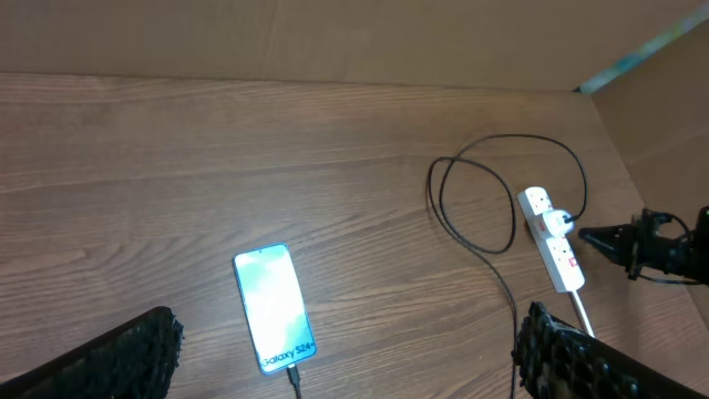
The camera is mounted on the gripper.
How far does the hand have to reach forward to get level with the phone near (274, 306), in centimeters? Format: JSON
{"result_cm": 29.8}
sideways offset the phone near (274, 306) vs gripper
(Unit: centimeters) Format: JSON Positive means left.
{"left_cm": 10.9}
